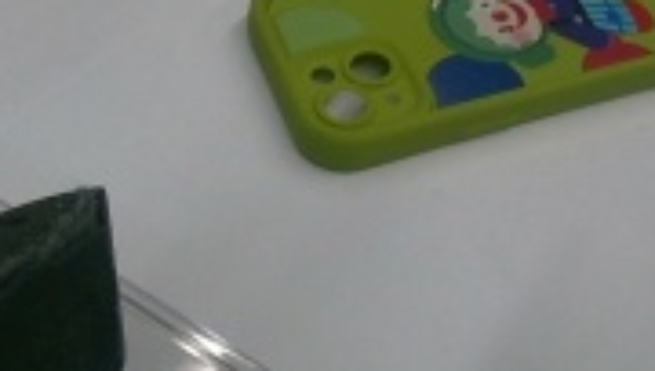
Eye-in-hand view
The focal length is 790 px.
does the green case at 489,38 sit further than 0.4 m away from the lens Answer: No
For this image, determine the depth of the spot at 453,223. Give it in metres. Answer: 0.218
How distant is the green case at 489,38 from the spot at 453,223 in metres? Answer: 0.068
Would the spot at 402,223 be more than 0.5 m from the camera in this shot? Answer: No
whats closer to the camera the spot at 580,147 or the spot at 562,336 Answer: spot at 562,336
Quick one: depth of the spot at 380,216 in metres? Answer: 0.220
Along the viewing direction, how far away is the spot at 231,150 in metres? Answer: 0.233
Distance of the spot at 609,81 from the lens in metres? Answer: 0.241
